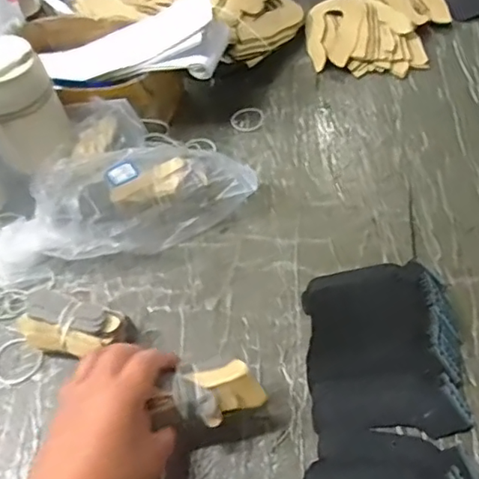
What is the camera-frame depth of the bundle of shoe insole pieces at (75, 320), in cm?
49.4
